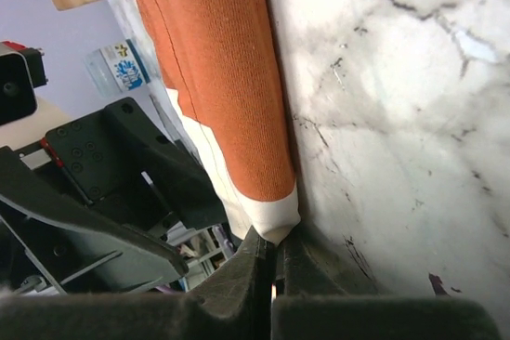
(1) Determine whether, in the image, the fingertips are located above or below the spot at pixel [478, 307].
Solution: Above.
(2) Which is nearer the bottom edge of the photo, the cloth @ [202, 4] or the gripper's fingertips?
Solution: The gripper's fingertips.
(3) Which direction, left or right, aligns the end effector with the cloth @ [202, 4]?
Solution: Left.
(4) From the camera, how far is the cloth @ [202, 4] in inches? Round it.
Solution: 3 inches.
